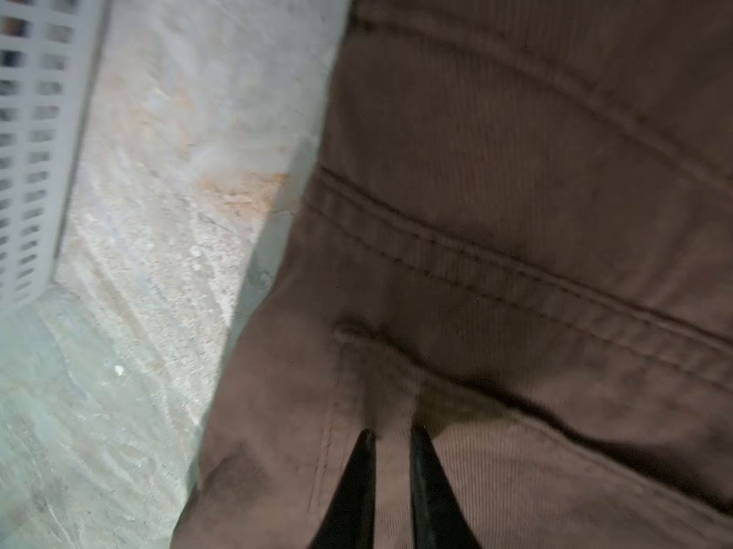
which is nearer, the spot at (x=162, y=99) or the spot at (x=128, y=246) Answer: the spot at (x=162, y=99)
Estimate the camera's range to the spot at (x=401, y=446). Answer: 12.5 cm
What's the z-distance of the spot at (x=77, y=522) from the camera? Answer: 33.9 cm
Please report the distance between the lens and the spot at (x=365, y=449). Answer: 8.3 cm
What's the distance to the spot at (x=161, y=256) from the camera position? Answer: 17.1 cm
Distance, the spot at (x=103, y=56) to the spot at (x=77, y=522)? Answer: 41.7 cm
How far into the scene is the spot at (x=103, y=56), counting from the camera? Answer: 14.3 cm
